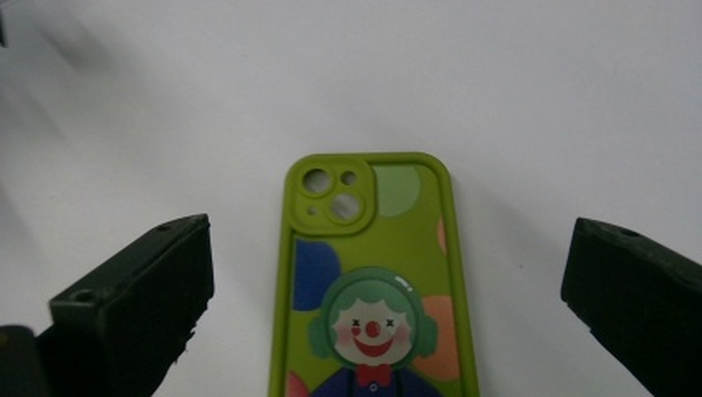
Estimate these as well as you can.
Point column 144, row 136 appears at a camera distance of 0.195 meters.
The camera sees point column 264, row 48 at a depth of 0.217 meters.
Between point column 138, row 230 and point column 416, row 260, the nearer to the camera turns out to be point column 416, row 260.
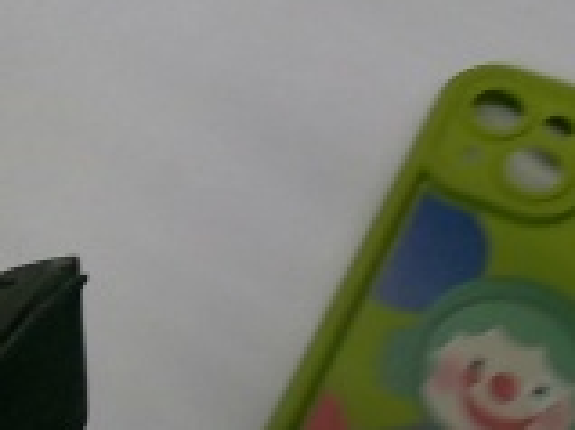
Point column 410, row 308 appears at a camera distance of 0.162 meters.
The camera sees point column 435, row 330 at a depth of 0.159 meters.
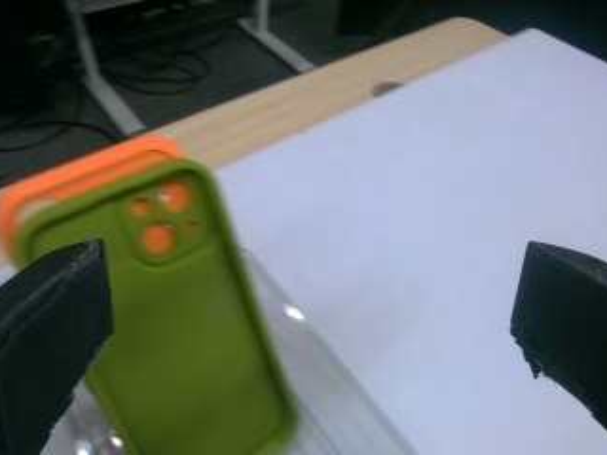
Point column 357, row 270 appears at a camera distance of 0.295 meters.
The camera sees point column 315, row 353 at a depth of 0.253 meters.
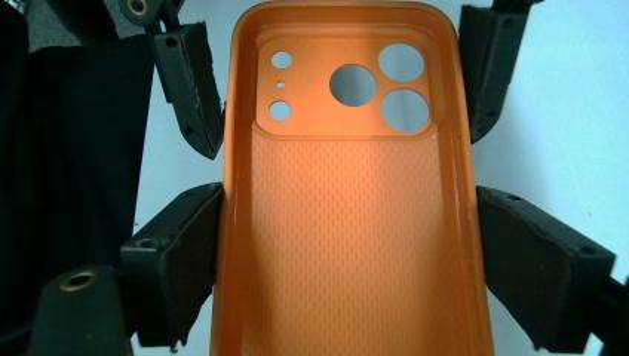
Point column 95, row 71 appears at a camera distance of 0.288 meters.
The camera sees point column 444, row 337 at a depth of 0.083 meters.
